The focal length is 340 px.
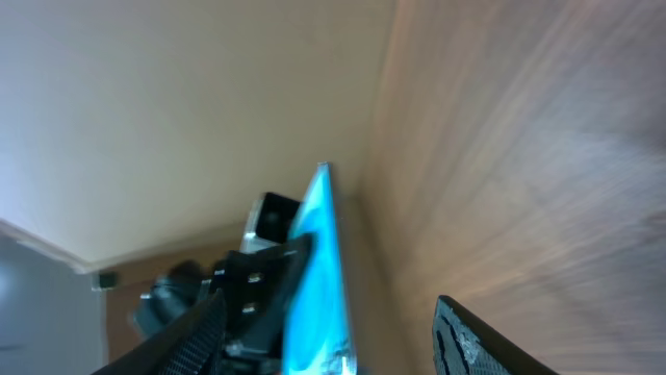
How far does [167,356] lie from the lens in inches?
2.45

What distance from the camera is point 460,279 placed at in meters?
0.477

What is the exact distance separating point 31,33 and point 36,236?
20.86 inches

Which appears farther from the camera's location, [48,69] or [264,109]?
[264,109]

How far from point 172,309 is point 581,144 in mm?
344

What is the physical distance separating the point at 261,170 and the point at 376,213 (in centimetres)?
30.5

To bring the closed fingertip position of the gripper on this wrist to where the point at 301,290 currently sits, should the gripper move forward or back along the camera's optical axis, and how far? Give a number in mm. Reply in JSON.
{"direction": "forward", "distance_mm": 85}

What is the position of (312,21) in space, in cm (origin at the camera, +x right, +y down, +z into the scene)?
(-2.3, -22.3, 45.4)

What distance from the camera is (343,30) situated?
18.96 inches

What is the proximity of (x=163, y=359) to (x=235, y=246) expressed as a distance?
0.947m

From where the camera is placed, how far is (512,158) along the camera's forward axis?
1.030ft

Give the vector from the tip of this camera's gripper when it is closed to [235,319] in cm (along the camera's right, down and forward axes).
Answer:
(-5.5, 4.3, 10.2)

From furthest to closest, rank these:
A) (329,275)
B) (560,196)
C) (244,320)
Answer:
(560,196) → (244,320) → (329,275)

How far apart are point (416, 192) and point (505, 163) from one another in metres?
0.240

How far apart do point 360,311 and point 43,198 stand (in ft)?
2.335

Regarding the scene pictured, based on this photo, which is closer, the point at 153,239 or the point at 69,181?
the point at 69,181

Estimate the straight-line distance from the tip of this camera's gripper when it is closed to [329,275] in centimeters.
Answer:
5.0

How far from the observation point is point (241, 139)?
624mm

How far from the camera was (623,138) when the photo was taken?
0.688 ft

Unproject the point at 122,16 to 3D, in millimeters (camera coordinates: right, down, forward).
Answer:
(-235, -192, 378)

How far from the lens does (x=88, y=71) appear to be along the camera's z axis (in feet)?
1.383

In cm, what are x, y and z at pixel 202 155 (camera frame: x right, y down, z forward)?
(-23.9, -5.8, 63.1)

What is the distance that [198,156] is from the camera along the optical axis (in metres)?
0.630

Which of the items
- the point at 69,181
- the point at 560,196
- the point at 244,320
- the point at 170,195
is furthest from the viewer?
the point at 170,195

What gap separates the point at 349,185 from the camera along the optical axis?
0.919m

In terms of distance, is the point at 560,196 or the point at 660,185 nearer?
the point at 660,185

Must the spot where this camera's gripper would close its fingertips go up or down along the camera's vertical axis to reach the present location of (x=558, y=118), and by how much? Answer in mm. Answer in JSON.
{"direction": "up", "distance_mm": 87}
